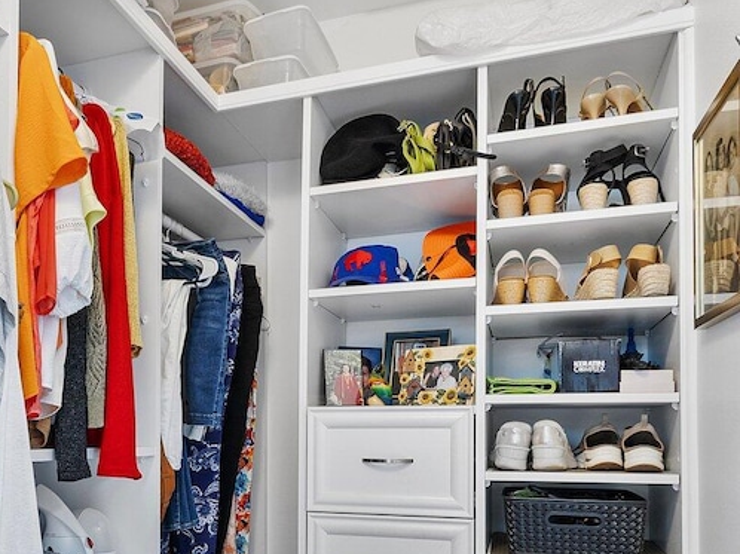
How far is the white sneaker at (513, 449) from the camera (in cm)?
194.0
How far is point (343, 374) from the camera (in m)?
2.170
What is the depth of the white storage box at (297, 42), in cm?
228.3
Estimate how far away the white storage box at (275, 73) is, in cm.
228.5
